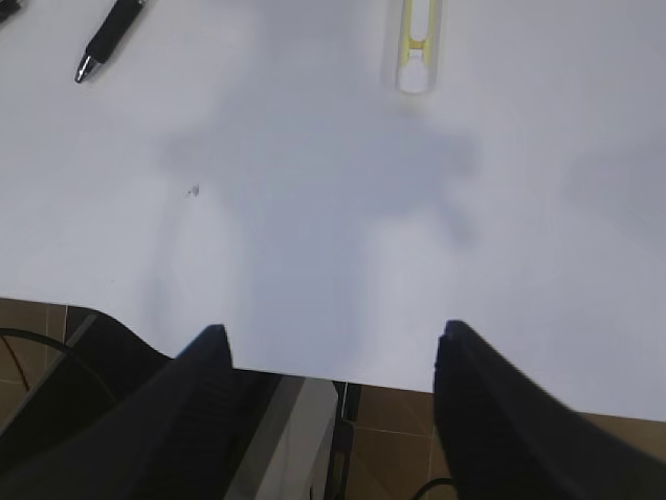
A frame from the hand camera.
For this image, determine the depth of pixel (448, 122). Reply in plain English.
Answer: Maybe 0.266 m.
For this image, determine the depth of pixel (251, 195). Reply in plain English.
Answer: Maybe 0.281 m.
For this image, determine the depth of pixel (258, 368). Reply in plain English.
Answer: Maybe 0.292 m.
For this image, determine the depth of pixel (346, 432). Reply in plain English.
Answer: Maybe 1.107 m.
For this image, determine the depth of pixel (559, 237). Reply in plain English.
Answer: Maybe 0.268 m.
